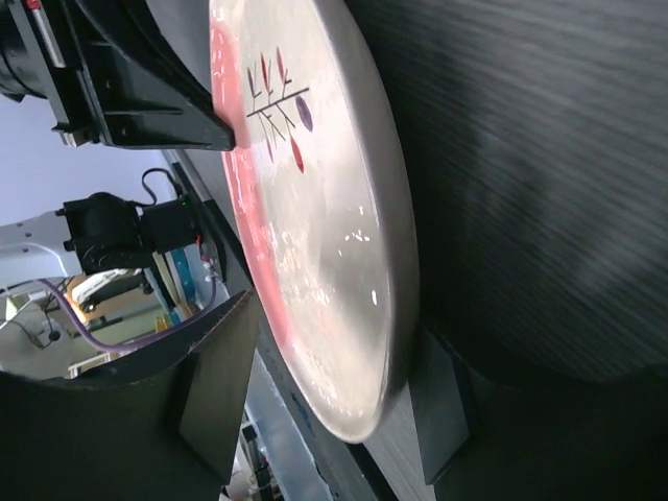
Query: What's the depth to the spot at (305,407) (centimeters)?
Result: 35.3
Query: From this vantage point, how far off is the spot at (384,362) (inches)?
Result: 4.9
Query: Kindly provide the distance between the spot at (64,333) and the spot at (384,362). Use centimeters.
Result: 105.1
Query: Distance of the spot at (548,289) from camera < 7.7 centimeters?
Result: nope
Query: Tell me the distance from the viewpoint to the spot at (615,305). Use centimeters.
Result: 8.4
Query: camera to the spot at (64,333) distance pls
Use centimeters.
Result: 93.9
